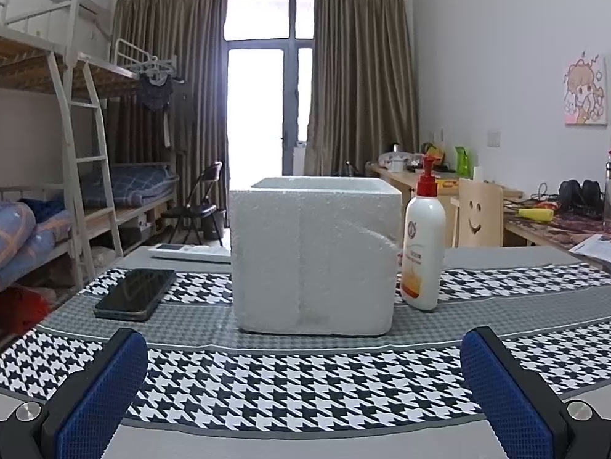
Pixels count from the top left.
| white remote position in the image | (x=186, y=251) |
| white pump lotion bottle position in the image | (x=422, y=253) |
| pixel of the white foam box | (x=314, y=254) |
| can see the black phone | Yes. |
